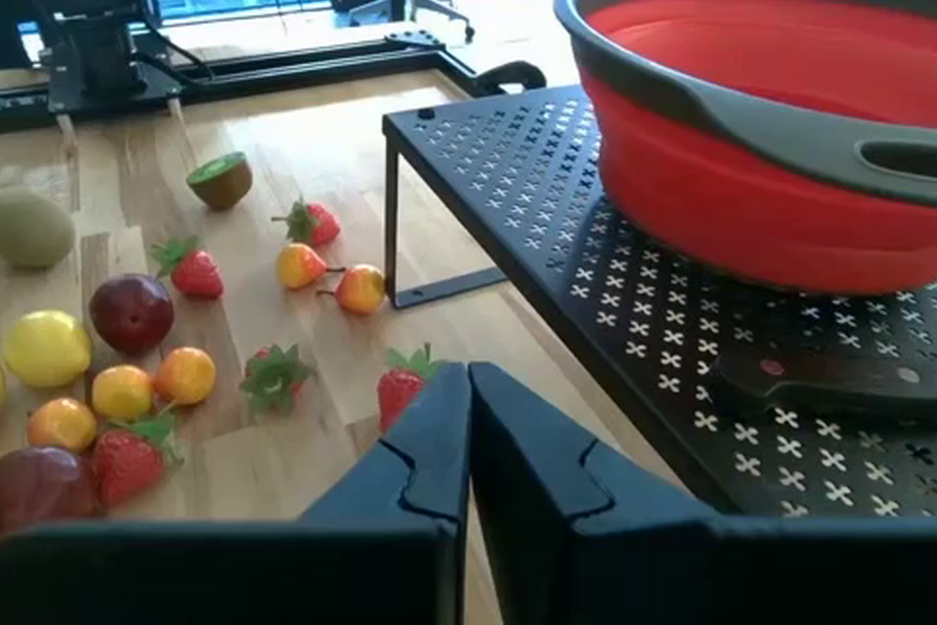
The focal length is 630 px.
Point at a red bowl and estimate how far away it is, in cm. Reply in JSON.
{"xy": [773, 82], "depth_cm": 30.8}
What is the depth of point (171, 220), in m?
0.51
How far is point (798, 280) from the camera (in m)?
0.21
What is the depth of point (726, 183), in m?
0.19
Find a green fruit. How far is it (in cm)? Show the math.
Position in the image: (22, 226)
Opposite edges: (6, 261), (38, 197)
Apparent span = sqrt((38 - 6)^2 + (261 - 197)^2) = 72 px
Physical span ≈ 5.0 cm
Depth = focal length * physical span / apparent span = 630 * 5.0 / 72 = 43.8 cm
